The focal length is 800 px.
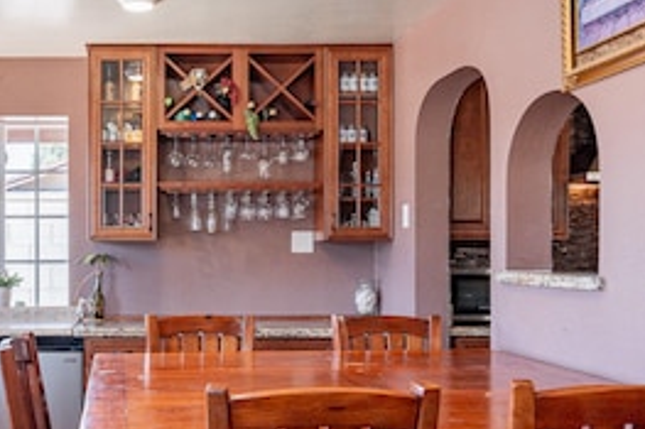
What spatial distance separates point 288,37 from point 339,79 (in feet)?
1.21

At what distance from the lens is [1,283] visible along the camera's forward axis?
420 cm

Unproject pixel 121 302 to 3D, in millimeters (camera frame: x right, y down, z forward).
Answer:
(-1168, 511, 4490)

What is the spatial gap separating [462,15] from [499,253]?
42.5 inches

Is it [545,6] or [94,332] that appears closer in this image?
[545,6]

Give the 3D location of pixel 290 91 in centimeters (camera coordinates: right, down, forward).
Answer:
(-20, -67, 451)

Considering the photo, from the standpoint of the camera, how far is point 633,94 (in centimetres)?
245

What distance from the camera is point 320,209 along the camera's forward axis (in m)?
4.64

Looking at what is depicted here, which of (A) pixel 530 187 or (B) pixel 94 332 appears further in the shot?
(B) pixel 94 332

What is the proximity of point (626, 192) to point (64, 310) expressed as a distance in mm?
3022

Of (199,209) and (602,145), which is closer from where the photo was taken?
(602,145)

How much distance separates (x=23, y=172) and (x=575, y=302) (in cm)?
308

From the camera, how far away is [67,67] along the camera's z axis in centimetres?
444

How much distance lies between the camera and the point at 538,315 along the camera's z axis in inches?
116

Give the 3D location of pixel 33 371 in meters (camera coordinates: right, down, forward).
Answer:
(-0.87, 0.48, 2.28)

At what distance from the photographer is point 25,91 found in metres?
4.37

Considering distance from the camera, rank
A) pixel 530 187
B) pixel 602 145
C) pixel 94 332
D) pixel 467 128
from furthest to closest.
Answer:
pixel 467 128
pixel 94 332
pixel 530 187
pixel 602 145

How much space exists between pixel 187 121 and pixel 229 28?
0.53m

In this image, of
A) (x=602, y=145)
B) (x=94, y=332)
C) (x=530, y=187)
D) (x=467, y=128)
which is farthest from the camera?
(x=467, y=128)

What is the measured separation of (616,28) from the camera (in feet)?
8.07

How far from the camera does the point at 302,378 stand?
2.41 metres

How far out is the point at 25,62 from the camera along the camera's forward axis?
4385mm

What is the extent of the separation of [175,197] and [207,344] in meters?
1.60
